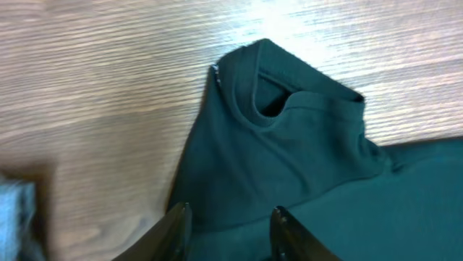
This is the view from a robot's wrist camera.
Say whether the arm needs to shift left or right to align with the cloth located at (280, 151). Right!
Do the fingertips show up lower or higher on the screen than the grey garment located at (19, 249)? Higher.
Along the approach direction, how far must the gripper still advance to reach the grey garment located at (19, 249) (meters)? Approximately 0.035m.
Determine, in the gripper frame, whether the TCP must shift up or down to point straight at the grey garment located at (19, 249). Down.
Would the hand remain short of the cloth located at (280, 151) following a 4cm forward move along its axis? yes
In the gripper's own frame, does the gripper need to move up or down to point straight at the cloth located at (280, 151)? Down.
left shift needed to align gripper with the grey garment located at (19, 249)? yes
